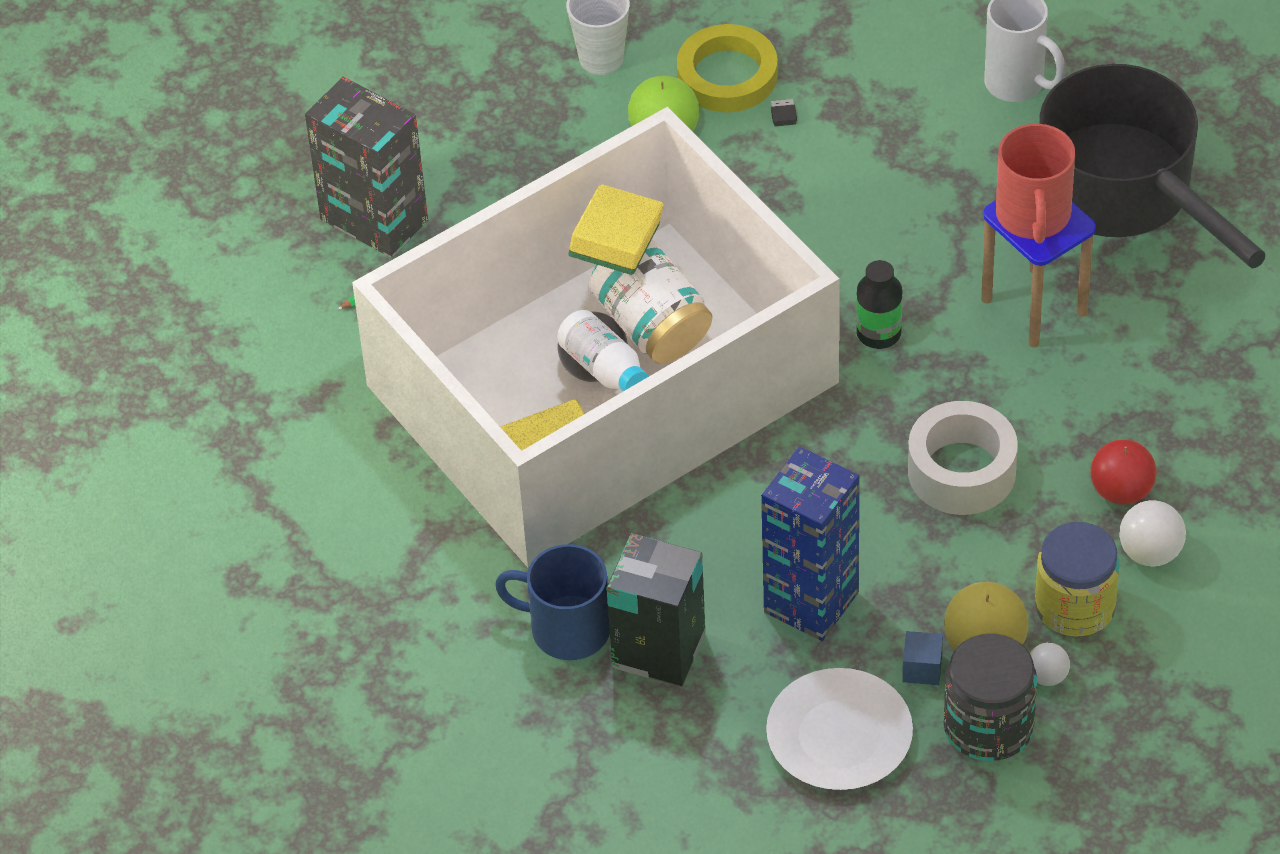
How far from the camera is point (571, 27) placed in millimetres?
4626

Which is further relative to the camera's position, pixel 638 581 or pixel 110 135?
pixel 110 135

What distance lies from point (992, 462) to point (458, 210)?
0.692m

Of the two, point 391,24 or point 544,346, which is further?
point 391,24

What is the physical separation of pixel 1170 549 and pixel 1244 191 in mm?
529

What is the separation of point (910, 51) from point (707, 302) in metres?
0.430

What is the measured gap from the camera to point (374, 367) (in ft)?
14.256

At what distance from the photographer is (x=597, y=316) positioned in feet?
14.271

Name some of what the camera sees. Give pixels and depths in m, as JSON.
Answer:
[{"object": "mug", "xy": [1018, 50], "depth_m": 4.549}, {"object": "box", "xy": [656, 609], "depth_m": 4.052}]

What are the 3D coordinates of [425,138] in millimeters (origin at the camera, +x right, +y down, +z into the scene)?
(-238, -321, 4613)

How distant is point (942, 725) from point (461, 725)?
477mm

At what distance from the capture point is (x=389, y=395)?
171.24 inches

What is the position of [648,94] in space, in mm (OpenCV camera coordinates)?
(9, -364, 4546)

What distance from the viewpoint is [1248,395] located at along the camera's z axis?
4.347 metres

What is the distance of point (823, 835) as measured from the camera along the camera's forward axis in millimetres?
4032

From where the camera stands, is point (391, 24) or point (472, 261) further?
point (391, 24)

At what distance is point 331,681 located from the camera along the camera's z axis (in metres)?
4.165

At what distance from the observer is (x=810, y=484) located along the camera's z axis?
4.048 meters
